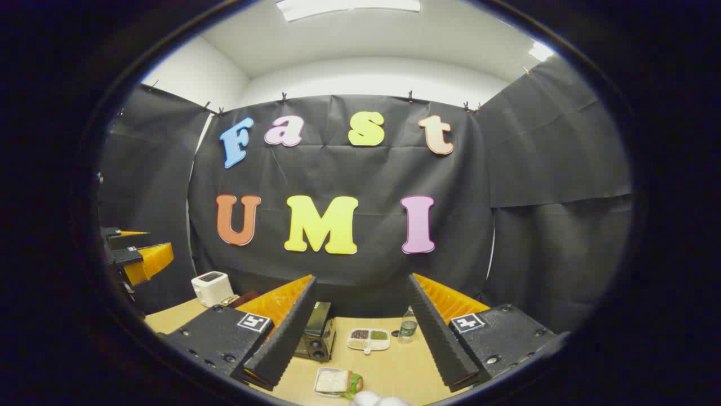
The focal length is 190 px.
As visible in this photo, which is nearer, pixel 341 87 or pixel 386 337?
pixel 386 337

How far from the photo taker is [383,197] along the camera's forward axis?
83.1 centimetres

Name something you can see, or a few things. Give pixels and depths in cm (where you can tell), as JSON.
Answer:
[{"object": "divided dish", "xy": [369, 340], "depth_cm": 50.0}, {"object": "oven", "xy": [320, 337], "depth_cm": 34.8}, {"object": "white toaster", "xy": [212, 287]}, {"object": "table", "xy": [405, 366]}, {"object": "small white plate", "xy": [319, 383]}, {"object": "glass", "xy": [406, 328]}]

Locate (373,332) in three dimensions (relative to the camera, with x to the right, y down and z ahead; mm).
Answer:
(48, 580, 555)

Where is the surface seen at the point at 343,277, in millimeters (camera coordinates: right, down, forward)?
(-84, 378, 787)

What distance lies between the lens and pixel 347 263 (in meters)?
0.80

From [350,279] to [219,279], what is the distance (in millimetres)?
665

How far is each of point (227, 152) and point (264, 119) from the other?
31.3 centimetres

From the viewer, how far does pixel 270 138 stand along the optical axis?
84.5 centimetres

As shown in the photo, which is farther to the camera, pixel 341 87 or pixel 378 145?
pixel 341 87

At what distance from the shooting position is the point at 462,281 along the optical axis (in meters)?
0.77

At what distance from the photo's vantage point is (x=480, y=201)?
2.675 ft

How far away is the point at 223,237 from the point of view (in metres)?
0.74

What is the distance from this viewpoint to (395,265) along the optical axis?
79.1cm

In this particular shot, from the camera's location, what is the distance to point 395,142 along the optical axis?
2.864ft

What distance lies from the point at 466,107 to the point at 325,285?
153.7cm

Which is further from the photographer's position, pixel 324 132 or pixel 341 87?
pixel 341 87

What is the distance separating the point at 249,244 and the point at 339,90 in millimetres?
1287
